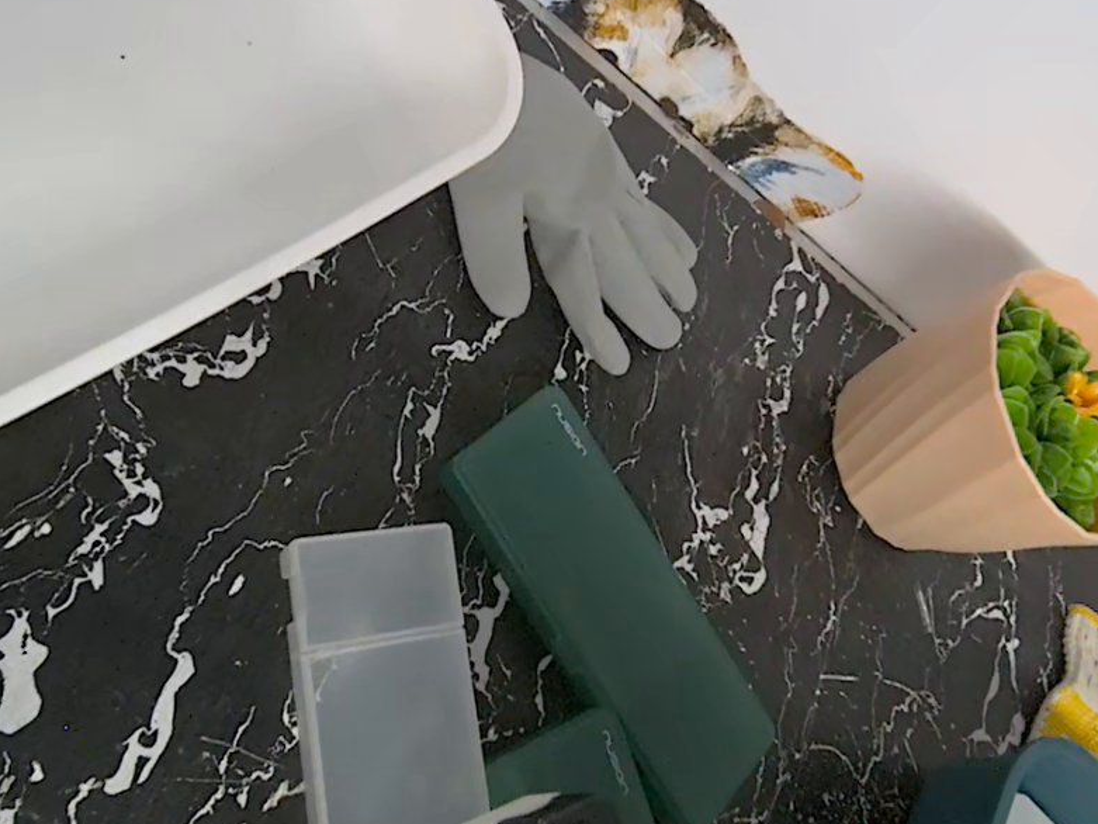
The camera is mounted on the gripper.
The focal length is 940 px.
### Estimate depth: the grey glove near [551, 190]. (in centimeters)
Close to 47.5 cm.

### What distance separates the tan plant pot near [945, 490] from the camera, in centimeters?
Around 48.1 cm.

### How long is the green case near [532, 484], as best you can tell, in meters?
Looks like 0.196 m.

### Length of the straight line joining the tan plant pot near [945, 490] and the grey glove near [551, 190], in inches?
approx 9.7 in

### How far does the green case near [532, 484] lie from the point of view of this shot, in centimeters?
Depth: 42.9 cm.

